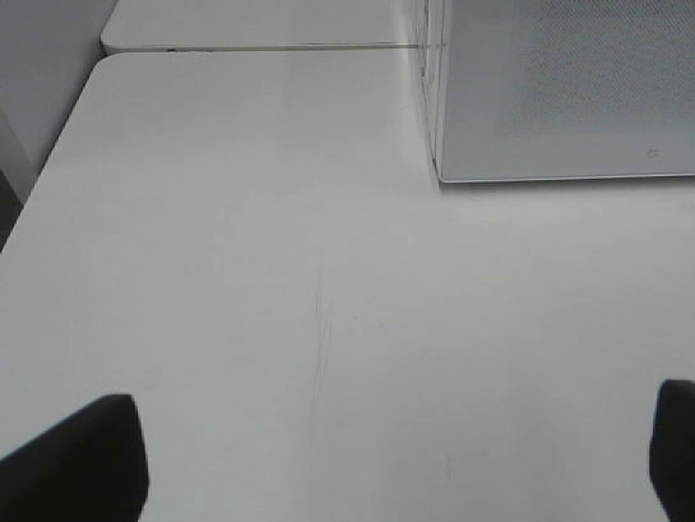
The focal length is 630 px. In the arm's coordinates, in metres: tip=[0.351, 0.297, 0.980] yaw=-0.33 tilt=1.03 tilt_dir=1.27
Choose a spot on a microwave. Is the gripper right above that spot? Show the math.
Microwave: pixel (542, 88)
Spot straight below the gripper: below the image
Offset right in the image ≈ 0.101 m
Offset up in the image ≈ 0.366 m
Image right, in the arm's axes = (cos(yaw), sin(yaw)) = (cos(-0.33), sin(-0.33)) = (0.946, -0.324)
Image up, in the arm's axes = (-sin(yaw), cos(yaw)) = (0.324, 0.946)
Move = offset right × image right + offset up × image up = 0.101 × (0.946, -0.324) + 0.366 × (0.324, 0.946) = (0.214, 0.314) m
Target = tip + move = (0.351, 0.297) + (0.214, 0.314) = (0.565, 0.611) m
Length of the move = √(0.214² + 0.314²) = 0.380 m
Lined up (within 0.02 m)? 0.380 ≥ 0.02, so no
